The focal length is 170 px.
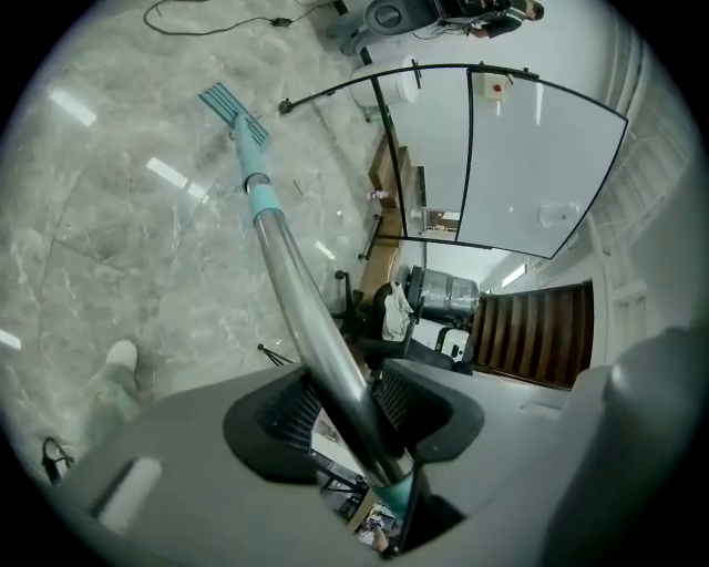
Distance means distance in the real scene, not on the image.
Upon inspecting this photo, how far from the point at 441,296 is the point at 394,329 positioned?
5.554 feet

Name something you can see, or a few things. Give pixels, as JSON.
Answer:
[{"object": "metal mop shaft", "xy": [298, 298]}]

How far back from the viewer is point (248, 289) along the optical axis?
659 mm

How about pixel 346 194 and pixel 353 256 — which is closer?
pixel 346 194

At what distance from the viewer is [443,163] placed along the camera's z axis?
1910 mm

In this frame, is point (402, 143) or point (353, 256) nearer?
point (353, 256)

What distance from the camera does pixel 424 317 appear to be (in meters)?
2.467

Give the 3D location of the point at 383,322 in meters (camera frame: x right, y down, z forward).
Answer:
(0.169, 0.235, 0.920)

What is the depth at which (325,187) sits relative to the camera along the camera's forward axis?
38.27 inches

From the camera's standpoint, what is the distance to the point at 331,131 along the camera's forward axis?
889 mm

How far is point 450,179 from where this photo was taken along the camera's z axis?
6.913 ft

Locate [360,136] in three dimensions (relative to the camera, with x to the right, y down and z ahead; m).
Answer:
(0.058, -1.278, 1.203)

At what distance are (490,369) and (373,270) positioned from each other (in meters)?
2.579

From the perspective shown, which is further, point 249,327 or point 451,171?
point 451,171

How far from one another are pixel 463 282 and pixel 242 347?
2685 mm

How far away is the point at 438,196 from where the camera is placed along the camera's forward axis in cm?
250.5

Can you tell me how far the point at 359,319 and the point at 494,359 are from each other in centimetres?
266.1

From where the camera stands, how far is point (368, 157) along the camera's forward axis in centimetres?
139.5
